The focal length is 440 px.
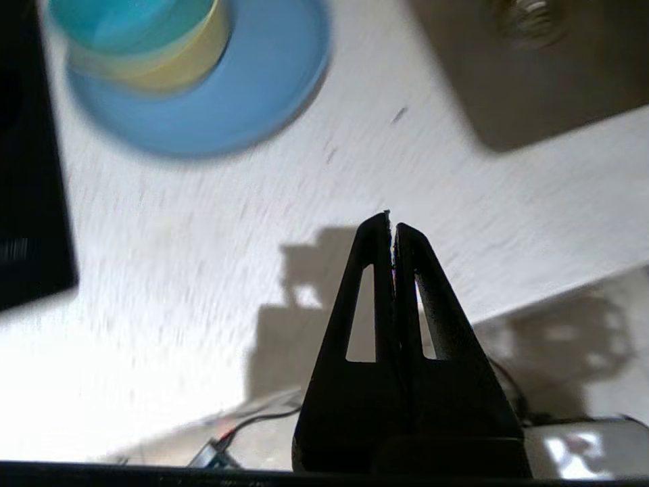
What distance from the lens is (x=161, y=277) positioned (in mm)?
306

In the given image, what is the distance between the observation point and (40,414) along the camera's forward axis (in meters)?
0.28

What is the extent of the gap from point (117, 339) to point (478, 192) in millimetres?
264

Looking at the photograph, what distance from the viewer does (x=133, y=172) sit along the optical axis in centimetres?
33.4

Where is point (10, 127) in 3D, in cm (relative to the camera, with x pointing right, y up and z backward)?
(-24.6, 9.1, -35.5)

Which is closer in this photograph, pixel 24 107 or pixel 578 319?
pixel 24 107

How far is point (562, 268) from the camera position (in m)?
0.28

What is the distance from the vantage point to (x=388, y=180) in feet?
1.02

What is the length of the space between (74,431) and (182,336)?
0.09 metres

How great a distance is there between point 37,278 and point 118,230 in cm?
6.2

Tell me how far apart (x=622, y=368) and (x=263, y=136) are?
1.01 m

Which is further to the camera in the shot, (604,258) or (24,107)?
(24,107)

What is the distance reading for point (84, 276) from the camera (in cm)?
31.2

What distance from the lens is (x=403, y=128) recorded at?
32.6 centimetres

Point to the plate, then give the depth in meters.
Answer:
[263, 87], 0.345 meters

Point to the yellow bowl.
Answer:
(182, 64)

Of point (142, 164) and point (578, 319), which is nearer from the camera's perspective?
point (142, 164)

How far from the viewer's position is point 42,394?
28.9 cm

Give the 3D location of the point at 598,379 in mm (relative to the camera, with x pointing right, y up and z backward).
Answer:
(617, -305, -948)
